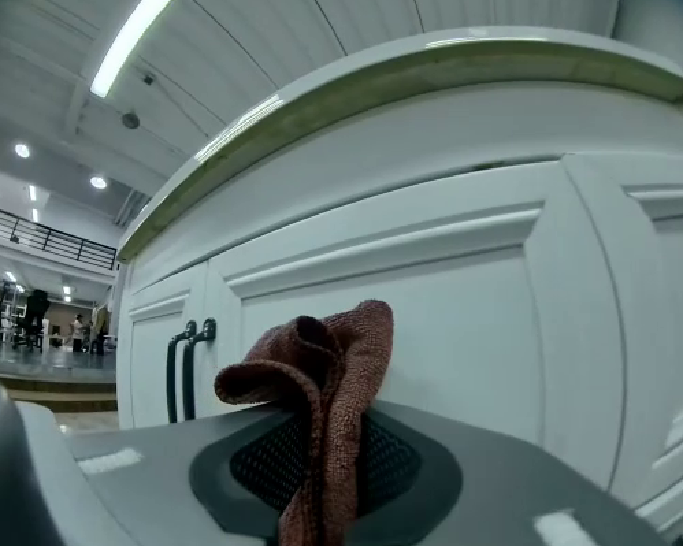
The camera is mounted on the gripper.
**What is the depth separation between point [368, 234] and point [372, 140], the farther of the two?
1. 1.2 cm 2. 2.3 cm**
2

**Report the point-to-point distance between the cloth at [325, 361] and point [368, 234].
1. 7.5 cm 2. 72.4 cm 3. 16.0 cm 4. 34.1 cm**
1

**Is distance camera to the cloth at [325, 361] smaller than 6.4 cm?
1. Yes 2. No**
2

**If I drew a straight line from point [277, 320] to point [372, 140], how long would it be?
1. 25.7 cm 2. 8.8 cm 3. 15.0 cm**
3

**camera to point [171, 196] distance pls
1. 11.4 cm 2. 22.0 cm**
2

**I'm trying to tell which is farther from the camera, point [175, 153] or point [383, 141].
1. point [383, 141] 2. point [175, 153]**
2

**Measure how far point [489, 427] and point [171, 196] are from each other.
1. 24.9 cm 2. 37.3 cm**
2

**In three-dimensional space, how far apart are point [383, 141] and point [175, 153]?
1. 615.1 cm 2. 324.7 cm**
2

